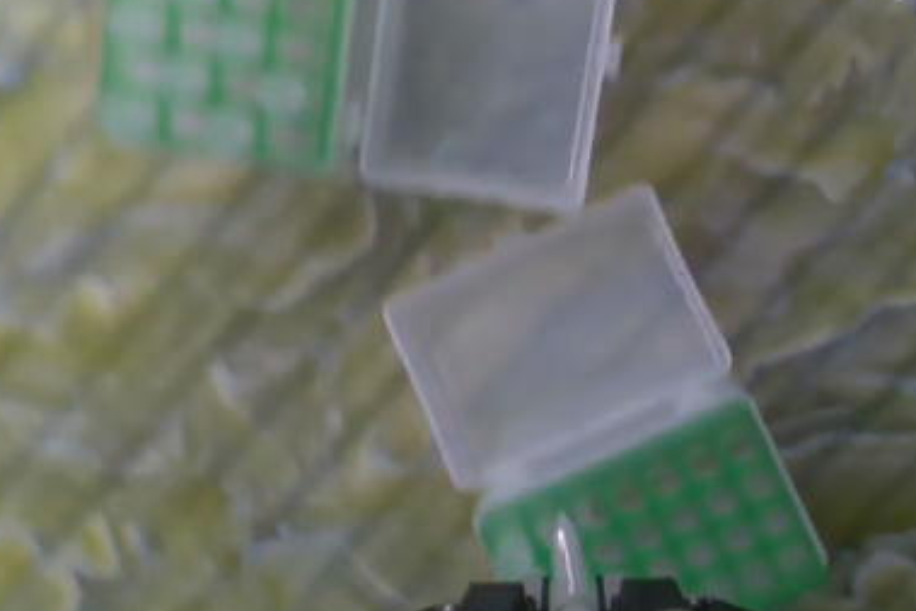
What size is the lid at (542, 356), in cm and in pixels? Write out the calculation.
Actual span: about 15.0 cm
Edge pixels: (425, 407), (695, 290)
Span in pixels = sqrt((695 - 425)^2 + (407 - 290)^2) = 294 px
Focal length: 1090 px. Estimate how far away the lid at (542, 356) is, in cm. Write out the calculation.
Depth = focal length * actual span / span in pixels = 1090 * 15.0 / 294 = 55.6 cm
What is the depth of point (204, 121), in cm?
40.5
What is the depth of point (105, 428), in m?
0.569
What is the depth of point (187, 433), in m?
0.571
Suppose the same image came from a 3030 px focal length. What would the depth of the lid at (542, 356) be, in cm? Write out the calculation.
Depth = focal length * actual span / span in pixels = 3030 * 15.0 / 294 = 154.6 cm
